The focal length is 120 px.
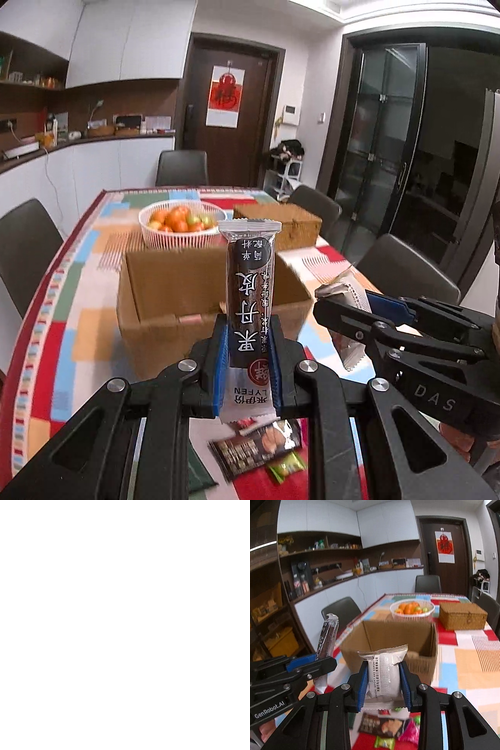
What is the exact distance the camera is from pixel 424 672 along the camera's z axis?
0.218 m

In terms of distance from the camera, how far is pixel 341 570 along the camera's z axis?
1.853 meters

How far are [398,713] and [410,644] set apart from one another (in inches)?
8.67

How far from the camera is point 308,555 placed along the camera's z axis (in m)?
1.176

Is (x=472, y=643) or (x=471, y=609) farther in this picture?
(x=471, y=609)

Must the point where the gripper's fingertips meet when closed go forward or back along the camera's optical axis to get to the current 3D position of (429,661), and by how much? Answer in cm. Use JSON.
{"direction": "forward", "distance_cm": 7.2}

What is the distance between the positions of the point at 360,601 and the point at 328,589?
0.631 meters

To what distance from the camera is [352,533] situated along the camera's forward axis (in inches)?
60.35

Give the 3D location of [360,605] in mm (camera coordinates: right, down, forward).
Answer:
(-221, -280, 1730)

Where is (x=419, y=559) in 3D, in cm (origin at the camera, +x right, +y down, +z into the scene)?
(76.9, -119.0, 180.0)

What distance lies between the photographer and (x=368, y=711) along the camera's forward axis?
0.256 metres

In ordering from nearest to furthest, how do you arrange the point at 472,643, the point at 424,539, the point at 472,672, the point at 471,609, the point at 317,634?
the point at 472,672, the point at 472,643, the point at 471,609, the point at 317,634, the point at 424,539

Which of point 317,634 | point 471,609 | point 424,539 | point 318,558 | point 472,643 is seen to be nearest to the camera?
point 472,643

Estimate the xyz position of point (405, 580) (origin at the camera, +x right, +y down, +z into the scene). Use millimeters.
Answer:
(498, -766, 1871)

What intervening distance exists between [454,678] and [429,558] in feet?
7.600

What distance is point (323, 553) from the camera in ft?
4.508

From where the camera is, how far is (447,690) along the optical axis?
0.824 ft

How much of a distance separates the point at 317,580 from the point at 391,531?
1400mm

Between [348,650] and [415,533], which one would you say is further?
[415,533]

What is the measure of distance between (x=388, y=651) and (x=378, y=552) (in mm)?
2430

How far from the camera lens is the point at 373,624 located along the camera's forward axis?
1.270ft

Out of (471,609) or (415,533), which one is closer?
(471,609)

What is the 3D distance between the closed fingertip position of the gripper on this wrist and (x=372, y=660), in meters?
0.031

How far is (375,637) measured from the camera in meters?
0.413

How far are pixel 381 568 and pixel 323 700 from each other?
7.391 feet

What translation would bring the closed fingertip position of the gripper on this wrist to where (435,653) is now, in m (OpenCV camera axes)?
(0.109, 0.011, 0.081)

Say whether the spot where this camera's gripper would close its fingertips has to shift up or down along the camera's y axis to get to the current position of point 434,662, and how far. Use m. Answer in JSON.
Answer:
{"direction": "down", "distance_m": 0.027}
